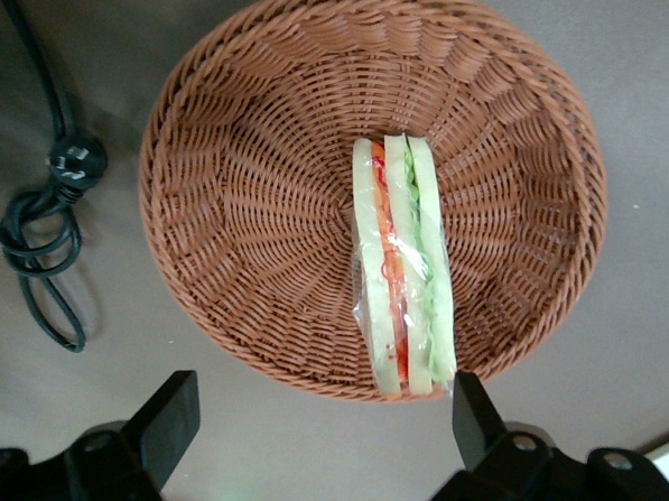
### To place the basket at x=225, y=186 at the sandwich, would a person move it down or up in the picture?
Down

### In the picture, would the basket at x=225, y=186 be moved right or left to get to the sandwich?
Right

